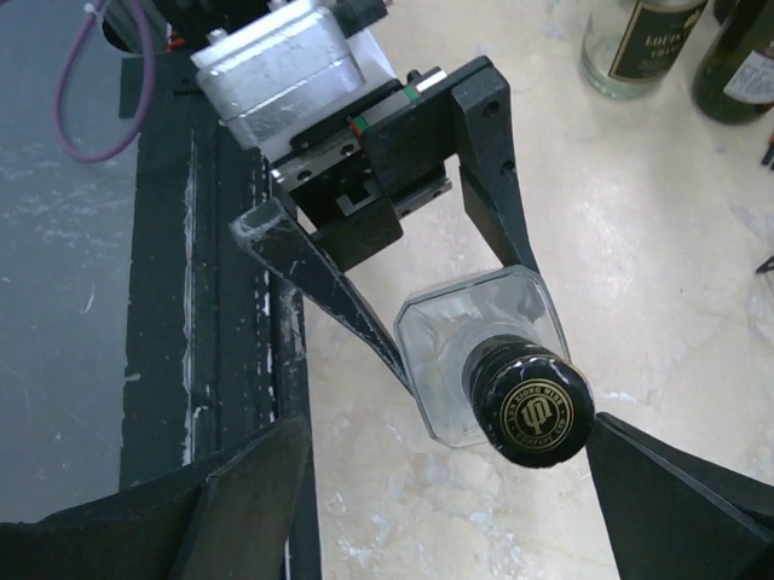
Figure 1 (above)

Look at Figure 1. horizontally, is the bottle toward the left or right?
right

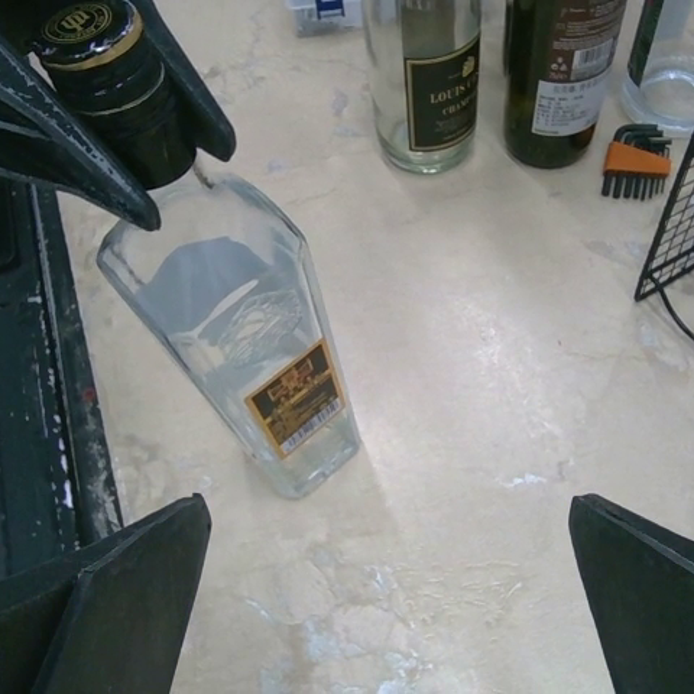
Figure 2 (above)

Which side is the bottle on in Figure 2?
right

